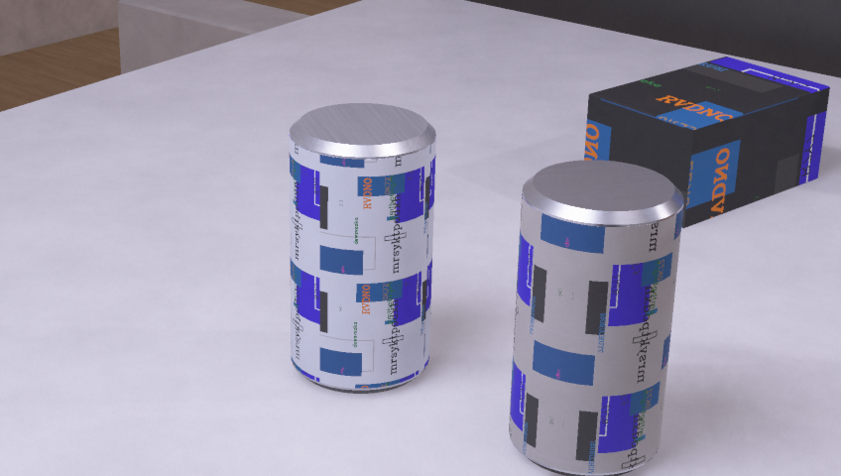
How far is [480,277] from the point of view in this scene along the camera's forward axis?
0.84 meters

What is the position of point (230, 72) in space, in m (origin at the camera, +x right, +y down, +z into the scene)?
(-0.143, -0.124, 1.172)

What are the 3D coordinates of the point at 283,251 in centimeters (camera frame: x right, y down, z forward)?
(-7.7, 0.7, 87.0)

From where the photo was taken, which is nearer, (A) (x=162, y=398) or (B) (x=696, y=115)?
(A) (x=162, y=398)

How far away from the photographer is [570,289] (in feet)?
2.05

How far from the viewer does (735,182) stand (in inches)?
36.82

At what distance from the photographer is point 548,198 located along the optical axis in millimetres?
623

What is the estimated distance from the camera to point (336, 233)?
0.69 meters

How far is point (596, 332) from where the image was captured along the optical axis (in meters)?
0.63

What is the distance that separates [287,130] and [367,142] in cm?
38.6

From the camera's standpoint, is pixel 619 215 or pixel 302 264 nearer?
pixel 619 215

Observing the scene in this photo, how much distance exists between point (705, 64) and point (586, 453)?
16.74 inches

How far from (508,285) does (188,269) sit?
173 millimetres

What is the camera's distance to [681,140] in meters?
0.90

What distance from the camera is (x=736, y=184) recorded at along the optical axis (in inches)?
36.87

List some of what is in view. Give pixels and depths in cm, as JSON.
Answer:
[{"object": "can", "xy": [593, 315], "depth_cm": 62.6}]

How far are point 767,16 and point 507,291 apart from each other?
0.56 meters
